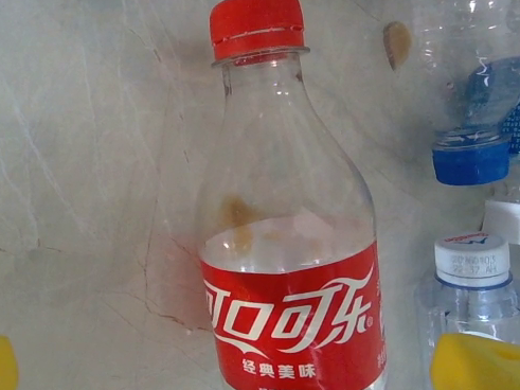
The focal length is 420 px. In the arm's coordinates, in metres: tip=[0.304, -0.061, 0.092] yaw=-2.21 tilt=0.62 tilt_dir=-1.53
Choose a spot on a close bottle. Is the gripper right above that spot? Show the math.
Close bottle: at (287, 234)
Where the gripper would land: (129, 280)
Offset right in the image: about 0.032 m
Offset up in the image: about 0.022 m
Image right, in the arm's axes = (cos(yaw), sin(yaw)) = (cos(-2.21), sin(-2.21)) = (-0.597, -0.803)
Image up, in the arm's axes = (-sin(yaw), cos(yaw)) = (0.803, -0.597)
Move = offset right * image right + offset up * image up = 0.032 * (-0.597, -0.803) + 0.022 * (0.803, -0.597) = (-0.001, -0.039) m
New position = tip + move = (0.304, -0.061) + (-0.001, -0.039) = (0.303, -0.100) m
Length of the move = sqrt((-0.001)^2 + (-0.039)^2) = 0.039 m
Lined up (within 0.02 m)? 0.039 >= 0.02, so no
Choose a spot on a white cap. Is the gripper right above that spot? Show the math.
White cap: at (473, 261)
Where the gripper would land: (129, 280)
Offset right in the image: about 0.150 m
Offset up in the image: about -0.003 m
Image right, in the arm's axes = (cos(yaw), sin(yaw)) = (cos(-2.21), sin(-2.21)) = (-0.597, -0.803)
Image up, in the arm's axes = (-sin(yaw), cos(yaw)) = (0.803, -0.597)
Move = offset right * image right + offset up * image up = 0.150 * (-0.597, -0.803) + (-0.003) * (0.803, -0.597) = (-0.092, -0.119) m
New position = tip + move = (0.304, -0.061) + (-0.092, -0.119) = (0.212, -0.180) m
Length of the move = sqrt((-0.092)^2 + (-0.119)^2) = 0.150 m
Lined up (within 0.02 m)? 0.150 >= 0.02, so no
